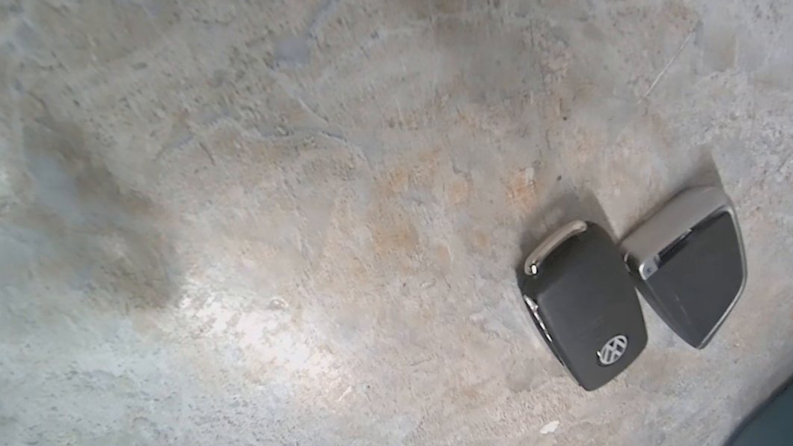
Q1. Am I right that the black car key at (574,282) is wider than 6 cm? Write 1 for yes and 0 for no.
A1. 0

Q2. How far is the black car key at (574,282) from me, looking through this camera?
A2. Approximately 15.4 cm

